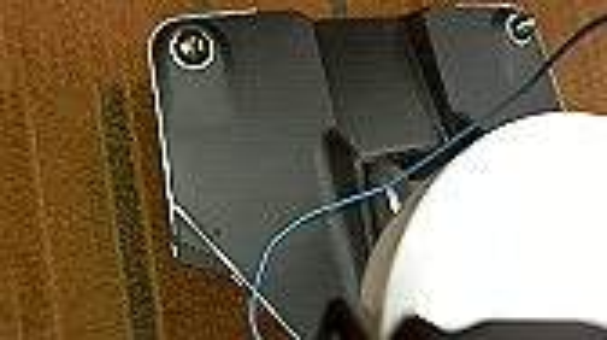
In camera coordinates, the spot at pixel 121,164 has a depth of 25.6 in.
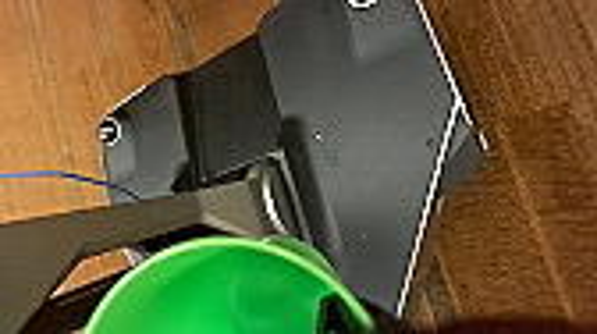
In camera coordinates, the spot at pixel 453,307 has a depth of 26.1 in.
